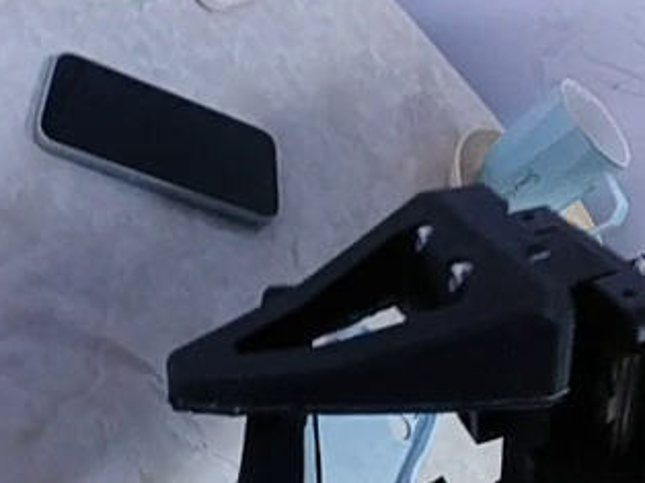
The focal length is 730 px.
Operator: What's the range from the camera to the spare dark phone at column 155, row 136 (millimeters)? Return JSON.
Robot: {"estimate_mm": 392}
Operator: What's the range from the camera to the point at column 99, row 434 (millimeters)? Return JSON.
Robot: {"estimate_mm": 294}
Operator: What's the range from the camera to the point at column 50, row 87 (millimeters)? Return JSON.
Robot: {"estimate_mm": 362}
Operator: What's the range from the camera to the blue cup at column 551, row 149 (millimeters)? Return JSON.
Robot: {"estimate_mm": 519}
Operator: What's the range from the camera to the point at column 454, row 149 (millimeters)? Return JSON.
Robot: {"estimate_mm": 614}
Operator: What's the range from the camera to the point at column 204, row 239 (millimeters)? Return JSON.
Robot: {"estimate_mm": 389}
